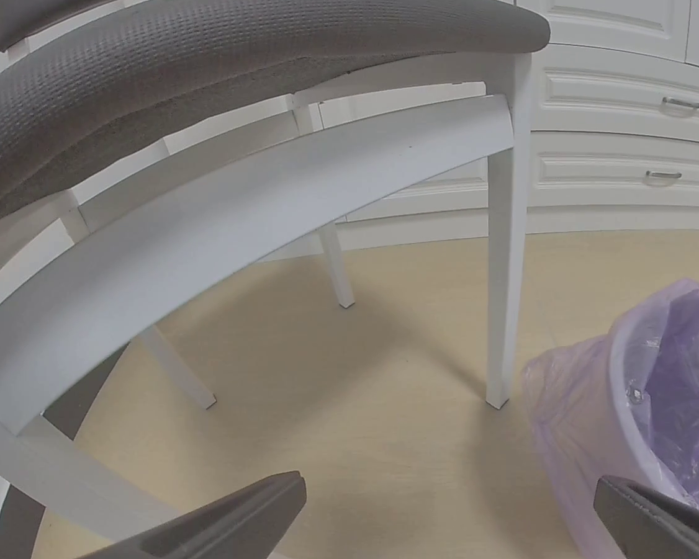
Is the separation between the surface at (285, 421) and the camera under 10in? No
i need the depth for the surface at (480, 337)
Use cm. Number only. 50.6
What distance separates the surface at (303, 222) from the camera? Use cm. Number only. 14.1
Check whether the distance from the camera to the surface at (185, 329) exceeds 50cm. Yes
